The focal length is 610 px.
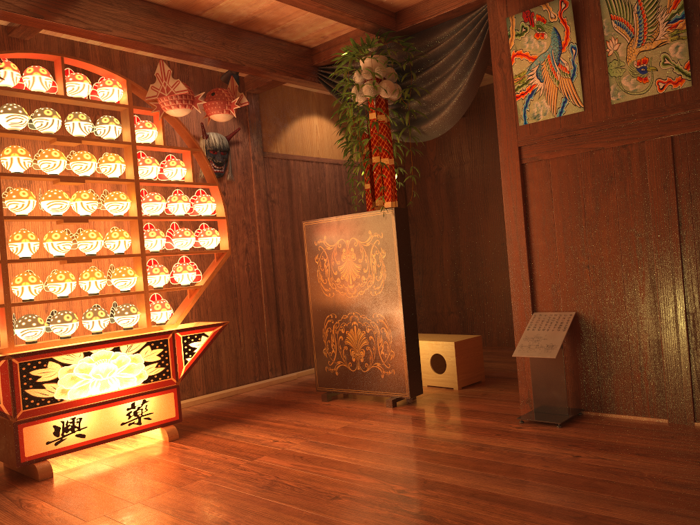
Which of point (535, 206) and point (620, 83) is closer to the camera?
point (620, 83)

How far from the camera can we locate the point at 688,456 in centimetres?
245

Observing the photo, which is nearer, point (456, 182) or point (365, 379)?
point (365, 379)

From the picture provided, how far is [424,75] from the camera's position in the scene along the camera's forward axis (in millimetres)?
3894

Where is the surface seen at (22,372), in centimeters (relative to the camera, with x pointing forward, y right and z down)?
(310, -159, 54)

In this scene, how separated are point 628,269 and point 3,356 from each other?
3106mm

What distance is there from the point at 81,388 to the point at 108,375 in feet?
0.50

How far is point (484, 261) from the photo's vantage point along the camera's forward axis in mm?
5925

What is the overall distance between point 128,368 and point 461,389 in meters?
2.12

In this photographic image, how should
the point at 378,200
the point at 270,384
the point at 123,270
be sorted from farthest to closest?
the point at 270,384, the point at 378,200, the point at 123,270

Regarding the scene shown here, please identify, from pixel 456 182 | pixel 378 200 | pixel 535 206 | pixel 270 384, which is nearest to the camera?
pixel 535 206

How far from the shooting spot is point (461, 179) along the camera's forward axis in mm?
6056

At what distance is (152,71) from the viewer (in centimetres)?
453

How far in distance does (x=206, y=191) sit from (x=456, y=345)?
2.23 metres

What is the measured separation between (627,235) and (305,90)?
11.3ft

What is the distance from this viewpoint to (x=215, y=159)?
15.7 feet

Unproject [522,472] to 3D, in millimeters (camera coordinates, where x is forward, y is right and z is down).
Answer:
(2487, 716, 869)

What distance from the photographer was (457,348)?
4.16 metres

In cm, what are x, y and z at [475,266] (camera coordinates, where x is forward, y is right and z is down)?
(600, 125, 4)

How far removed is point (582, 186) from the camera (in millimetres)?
3183

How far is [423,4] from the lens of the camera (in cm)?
382

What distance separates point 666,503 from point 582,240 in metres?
1.51
